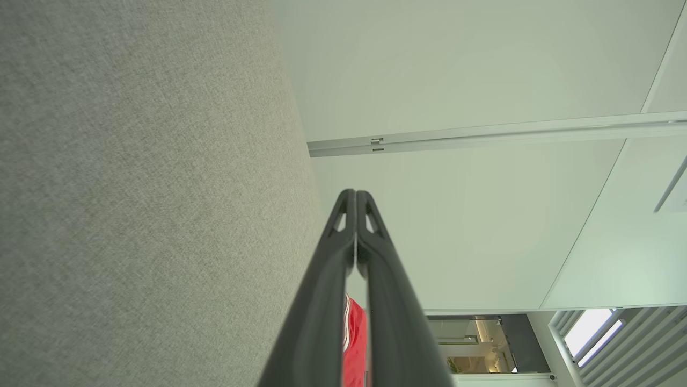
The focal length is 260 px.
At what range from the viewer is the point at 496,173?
84.3cm

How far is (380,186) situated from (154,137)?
789 millimetres

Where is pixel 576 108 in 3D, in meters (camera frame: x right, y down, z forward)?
(0.642, -0.205, 0.699)

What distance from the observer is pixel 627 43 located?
0.603 metres

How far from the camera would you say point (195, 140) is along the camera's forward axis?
0.615 feet

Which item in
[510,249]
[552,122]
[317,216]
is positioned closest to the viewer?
[317,216]

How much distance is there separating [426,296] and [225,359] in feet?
4.036

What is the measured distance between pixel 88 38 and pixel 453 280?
133.2 centimetres

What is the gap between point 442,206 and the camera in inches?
37.00

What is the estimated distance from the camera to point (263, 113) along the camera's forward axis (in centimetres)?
29.0

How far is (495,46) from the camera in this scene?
0.629 metres

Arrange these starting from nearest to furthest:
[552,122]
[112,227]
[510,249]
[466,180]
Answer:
[112,227]
[552,122]
[466,180]
[510,249]

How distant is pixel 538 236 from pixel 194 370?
1.147 metres

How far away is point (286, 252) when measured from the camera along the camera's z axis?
33.0cm

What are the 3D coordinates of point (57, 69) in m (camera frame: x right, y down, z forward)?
(-0.126, -0.050, 0.108)

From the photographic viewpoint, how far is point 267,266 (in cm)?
27.9

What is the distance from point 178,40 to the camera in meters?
0.175

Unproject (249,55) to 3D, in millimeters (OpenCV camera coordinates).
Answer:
(-97, -131, 267)

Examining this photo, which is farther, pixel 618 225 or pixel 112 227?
pixel 618 225

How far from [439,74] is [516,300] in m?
1.118

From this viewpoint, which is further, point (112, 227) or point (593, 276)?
point (593, 276)

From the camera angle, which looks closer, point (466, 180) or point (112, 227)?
point (112, 227)

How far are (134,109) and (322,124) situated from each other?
0.655 m
